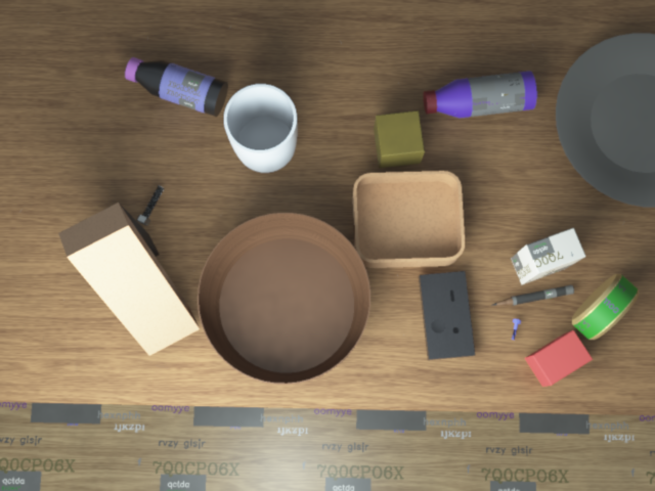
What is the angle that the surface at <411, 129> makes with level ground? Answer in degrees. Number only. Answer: 0
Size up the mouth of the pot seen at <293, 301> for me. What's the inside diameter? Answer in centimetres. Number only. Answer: 20
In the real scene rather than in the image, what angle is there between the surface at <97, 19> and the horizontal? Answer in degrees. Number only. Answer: 0
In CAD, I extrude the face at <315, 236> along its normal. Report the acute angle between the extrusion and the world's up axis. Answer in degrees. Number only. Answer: 68
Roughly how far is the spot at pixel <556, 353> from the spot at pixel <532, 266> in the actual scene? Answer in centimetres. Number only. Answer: 11
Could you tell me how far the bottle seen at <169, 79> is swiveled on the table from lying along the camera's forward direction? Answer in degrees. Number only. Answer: 71
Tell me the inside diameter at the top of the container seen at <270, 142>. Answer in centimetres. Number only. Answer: 8
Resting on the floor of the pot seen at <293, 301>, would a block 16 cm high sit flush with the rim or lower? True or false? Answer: false
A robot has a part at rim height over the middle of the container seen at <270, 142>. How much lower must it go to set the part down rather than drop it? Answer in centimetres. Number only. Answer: 9
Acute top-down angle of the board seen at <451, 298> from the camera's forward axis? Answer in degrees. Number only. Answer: 6
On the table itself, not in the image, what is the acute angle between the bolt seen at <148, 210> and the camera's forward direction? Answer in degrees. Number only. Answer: 25
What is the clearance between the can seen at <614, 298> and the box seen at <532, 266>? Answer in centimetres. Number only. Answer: 4
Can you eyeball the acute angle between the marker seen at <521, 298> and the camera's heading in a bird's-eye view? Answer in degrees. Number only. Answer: 78
